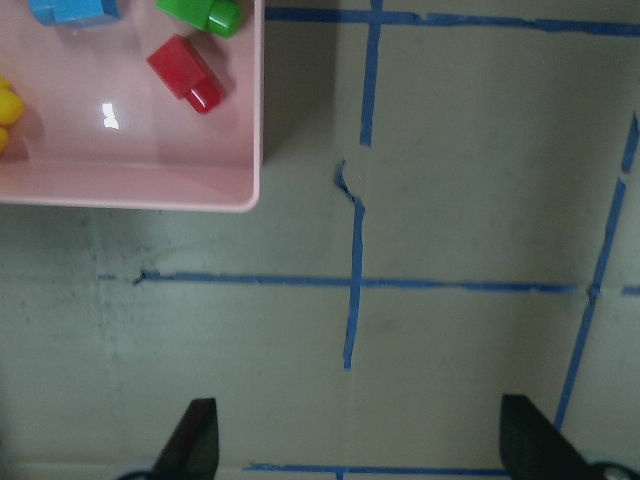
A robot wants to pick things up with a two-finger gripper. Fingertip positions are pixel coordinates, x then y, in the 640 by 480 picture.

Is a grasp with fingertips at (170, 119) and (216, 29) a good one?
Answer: Yes

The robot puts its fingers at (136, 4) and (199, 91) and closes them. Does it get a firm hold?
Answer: No

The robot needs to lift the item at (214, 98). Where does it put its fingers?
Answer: [[168, 99], [216, 55]]

